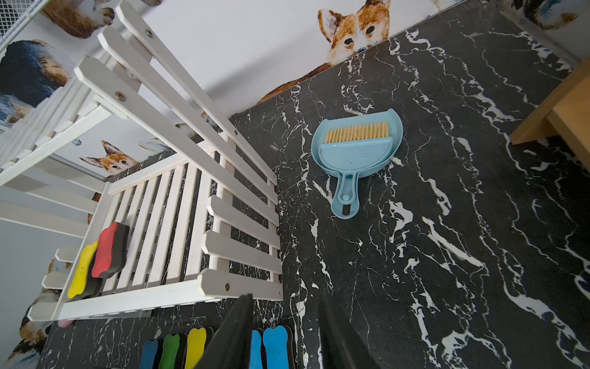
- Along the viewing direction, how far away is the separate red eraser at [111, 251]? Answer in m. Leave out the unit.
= 0.290
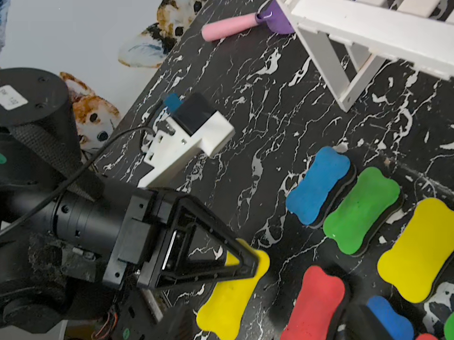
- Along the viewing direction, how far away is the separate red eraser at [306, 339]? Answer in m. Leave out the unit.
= 0.254
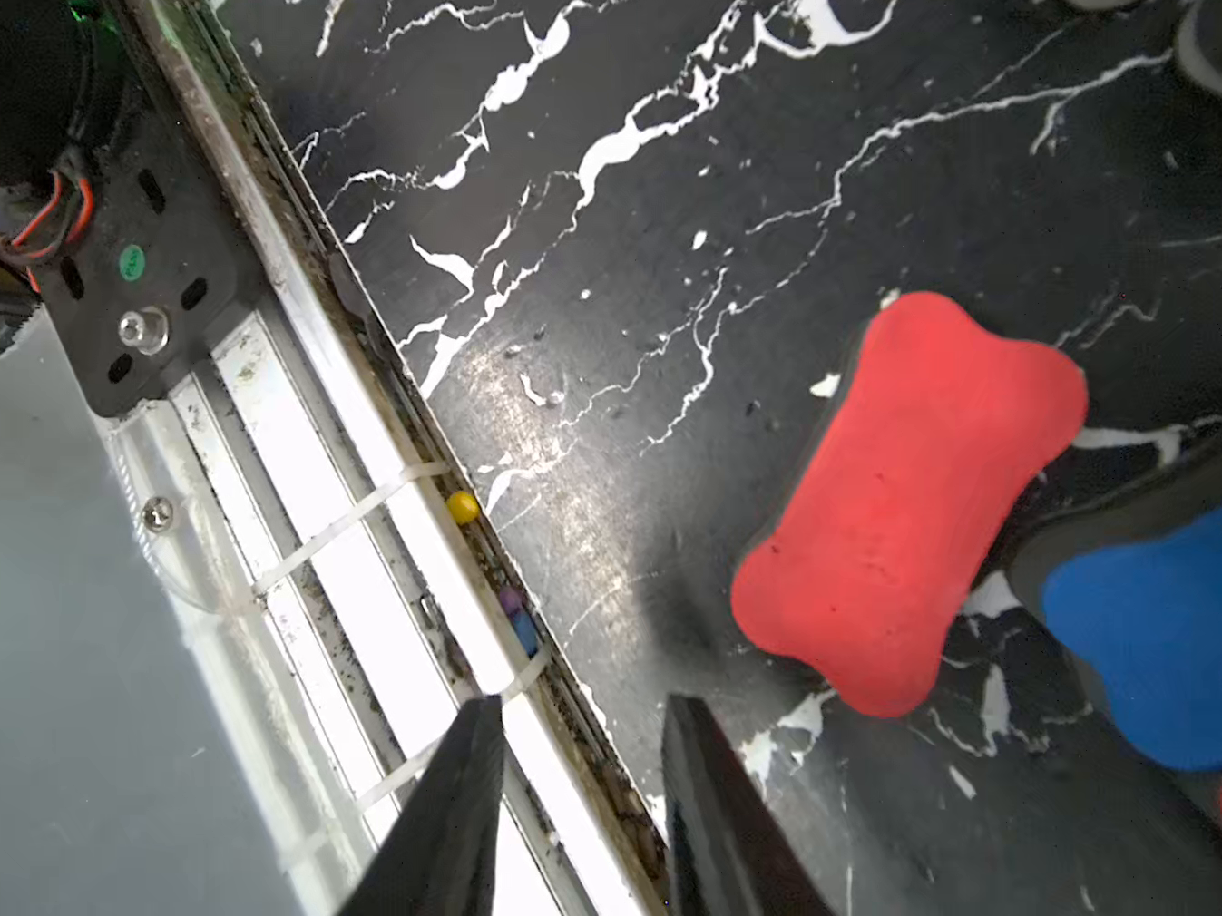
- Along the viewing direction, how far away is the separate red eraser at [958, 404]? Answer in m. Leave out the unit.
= 0.110
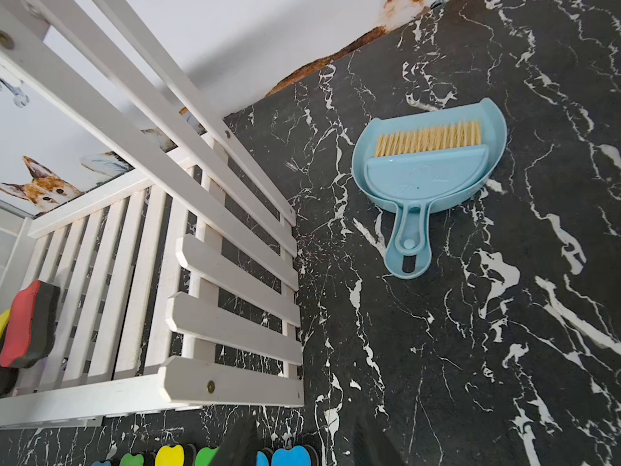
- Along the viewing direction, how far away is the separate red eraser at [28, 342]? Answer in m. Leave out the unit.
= 0.264
